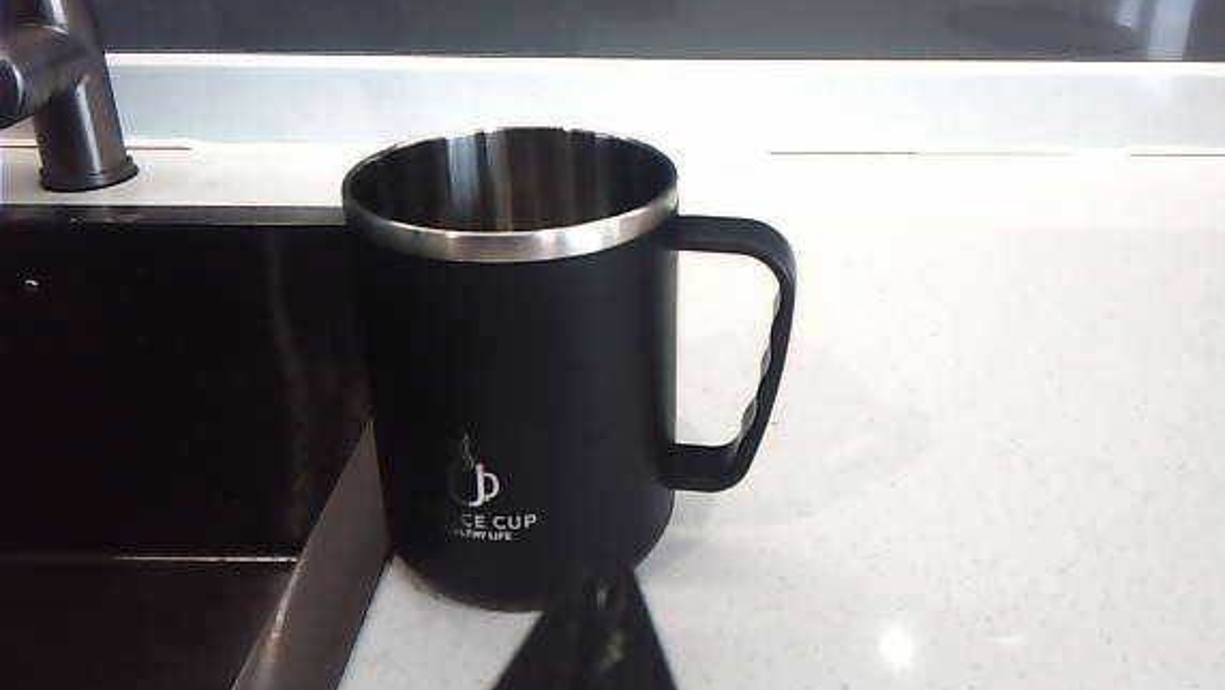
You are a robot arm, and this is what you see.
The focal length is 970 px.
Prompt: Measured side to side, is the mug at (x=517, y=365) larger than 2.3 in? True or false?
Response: true

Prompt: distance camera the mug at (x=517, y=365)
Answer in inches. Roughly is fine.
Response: 9 in

